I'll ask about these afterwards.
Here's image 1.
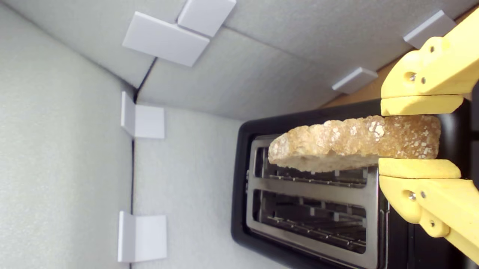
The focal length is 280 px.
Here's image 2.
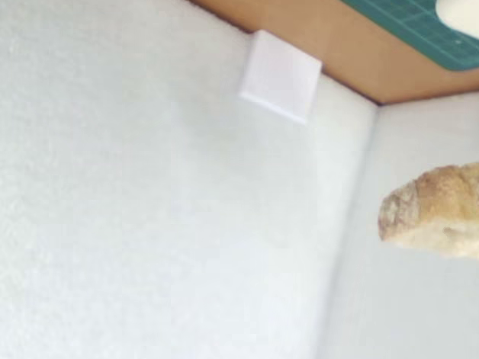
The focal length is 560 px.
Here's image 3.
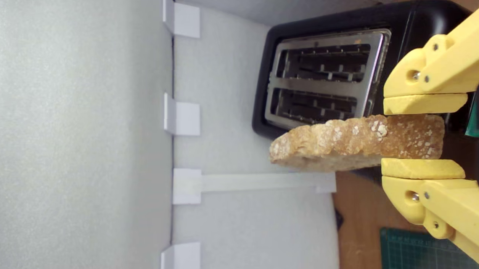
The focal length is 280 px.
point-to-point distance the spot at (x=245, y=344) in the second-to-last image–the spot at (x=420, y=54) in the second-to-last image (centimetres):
28.8
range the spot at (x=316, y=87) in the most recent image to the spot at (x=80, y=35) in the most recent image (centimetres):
38.4
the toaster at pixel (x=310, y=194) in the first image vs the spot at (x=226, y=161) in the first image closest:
toaster at pixel (x=310, y=194) in the first image
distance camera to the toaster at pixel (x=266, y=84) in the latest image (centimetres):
60.5
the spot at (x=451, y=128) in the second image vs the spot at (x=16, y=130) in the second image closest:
spot at (x=16, y=130) in the second image
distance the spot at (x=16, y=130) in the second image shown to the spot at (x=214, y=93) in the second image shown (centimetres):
15.2
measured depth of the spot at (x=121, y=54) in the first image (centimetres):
48.9
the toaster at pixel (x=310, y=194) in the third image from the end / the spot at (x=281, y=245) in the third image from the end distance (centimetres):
10.6
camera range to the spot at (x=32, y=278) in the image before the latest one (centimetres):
42.1
